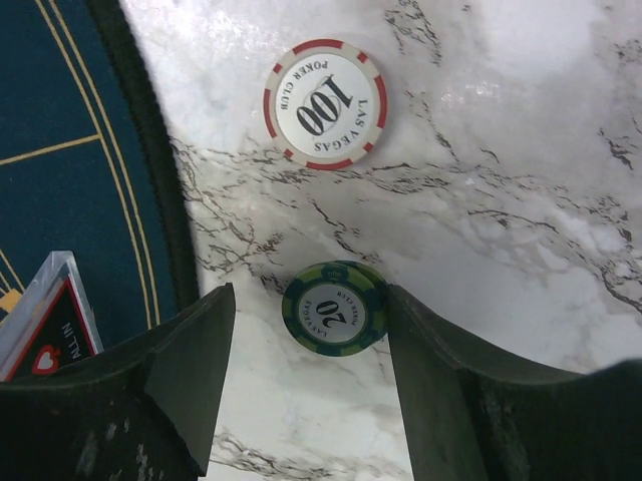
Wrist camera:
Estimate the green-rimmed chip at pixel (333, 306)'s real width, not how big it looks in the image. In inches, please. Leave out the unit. 1.5
